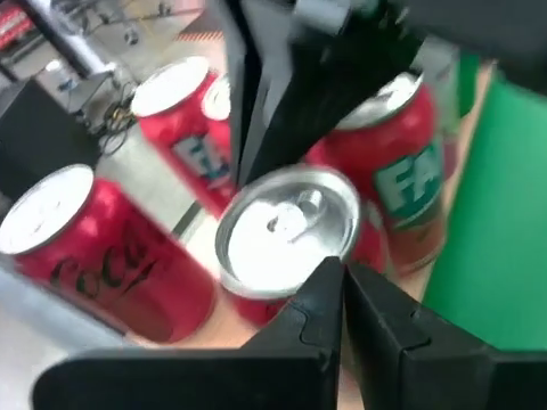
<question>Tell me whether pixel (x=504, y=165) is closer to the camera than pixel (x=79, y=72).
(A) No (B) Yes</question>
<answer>(B)</answer>
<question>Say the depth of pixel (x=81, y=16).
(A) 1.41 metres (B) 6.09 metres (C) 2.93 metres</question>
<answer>(C)</answer>
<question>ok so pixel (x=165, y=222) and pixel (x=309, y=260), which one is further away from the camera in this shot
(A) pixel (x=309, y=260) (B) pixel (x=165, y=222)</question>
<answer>(B)</answer>
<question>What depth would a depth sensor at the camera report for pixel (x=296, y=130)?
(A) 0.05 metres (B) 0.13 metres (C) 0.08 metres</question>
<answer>(B)</answer>
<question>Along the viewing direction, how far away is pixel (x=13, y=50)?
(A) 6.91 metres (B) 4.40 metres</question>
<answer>(B)</answer>
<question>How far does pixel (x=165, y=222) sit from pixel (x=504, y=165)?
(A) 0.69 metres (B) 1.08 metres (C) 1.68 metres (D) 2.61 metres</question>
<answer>(C)</answer>
